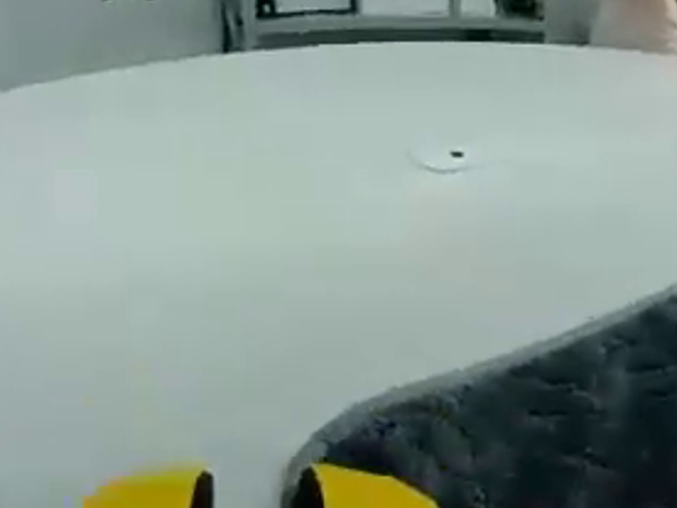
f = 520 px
viewer distance to the small white disc at (442,158): 14 in
point (447,165) z distance from camera: 13 in
the white counter at (143,266) or point (609,229) farther away: Point (609,229)
camera depth of point (474,484): 5 in
closer to viewer point (459,190) vs point (87,8): Point (459,190)
